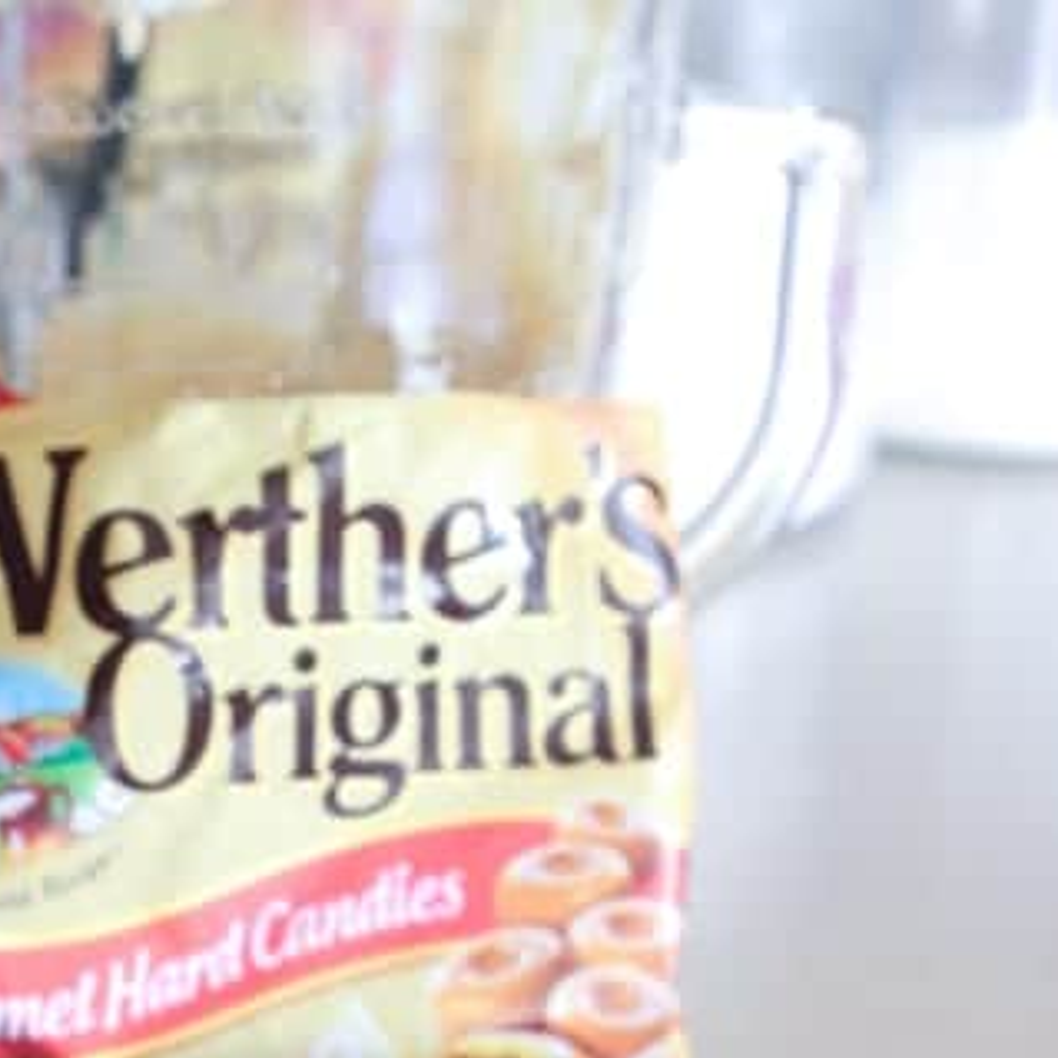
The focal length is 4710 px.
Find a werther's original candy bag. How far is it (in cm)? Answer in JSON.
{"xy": [237, 747], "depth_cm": 70.1}
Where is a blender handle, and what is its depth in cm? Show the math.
Pixel: (791, 359)
Edges: (708, 595), (844, 127)
Size in pixels = √((844 - 708)² + (595 - 127)²) = 487 px
Physical size ≈ 8.9 cm
Depth = focal length × physical size / size in pixels = 4710 × 8.9 / 487 = 86.1 cm
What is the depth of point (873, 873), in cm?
87.4
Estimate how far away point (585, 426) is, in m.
0.71
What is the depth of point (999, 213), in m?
1.13
